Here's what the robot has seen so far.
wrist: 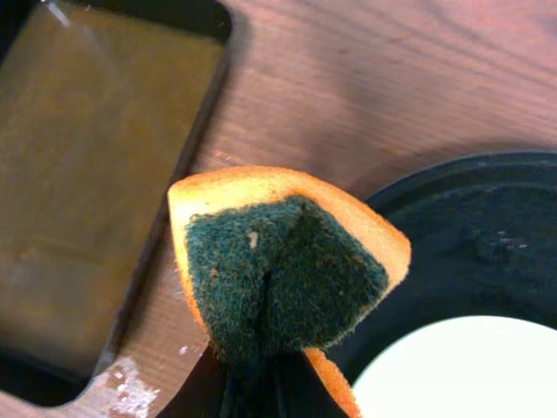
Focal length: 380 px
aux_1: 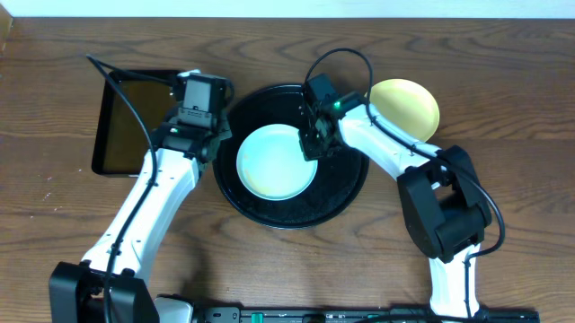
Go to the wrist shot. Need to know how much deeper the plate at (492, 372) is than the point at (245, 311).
158 mm
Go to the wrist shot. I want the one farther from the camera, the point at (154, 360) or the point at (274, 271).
the point at (154, 360)
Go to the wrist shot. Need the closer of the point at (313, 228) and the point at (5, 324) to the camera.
the point at (313, 228)
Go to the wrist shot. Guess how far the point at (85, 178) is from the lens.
256 mm
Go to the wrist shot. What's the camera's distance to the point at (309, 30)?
291 mm
